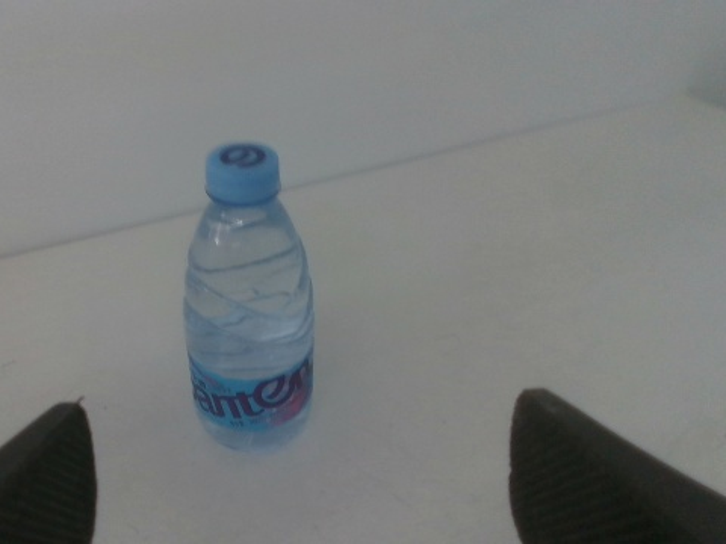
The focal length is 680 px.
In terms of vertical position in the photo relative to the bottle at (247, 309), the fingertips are further down.
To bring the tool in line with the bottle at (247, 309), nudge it left.
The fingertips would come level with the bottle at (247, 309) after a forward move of 18.5 cm.
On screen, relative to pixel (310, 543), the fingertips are higher.
